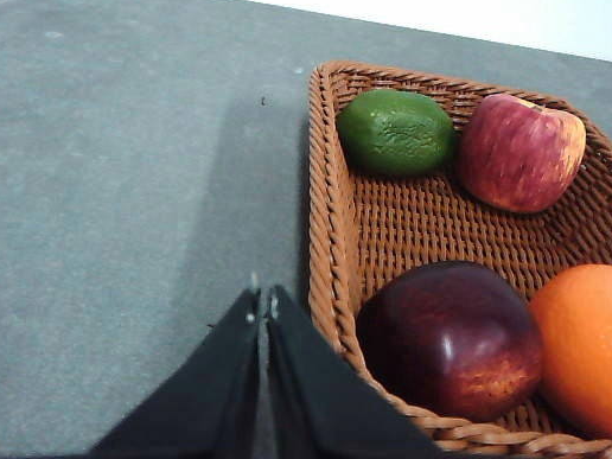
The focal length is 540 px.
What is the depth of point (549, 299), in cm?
22.6
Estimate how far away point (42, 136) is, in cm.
37.4
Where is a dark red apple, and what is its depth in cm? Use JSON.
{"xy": [451, 338], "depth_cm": 19.1}
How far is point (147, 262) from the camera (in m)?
0.29
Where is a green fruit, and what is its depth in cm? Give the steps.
Pixel: (396, 129)
Opposite edges: (392, 175), (398, 90)
Size in pixels = √((398 - 392)² + (175 - 90)²) = 85 px
True size ≈ 5.6 cm
Depth = focal length × true size / size in pixels = 540 × 5.6 / 85 = 35.6 cm
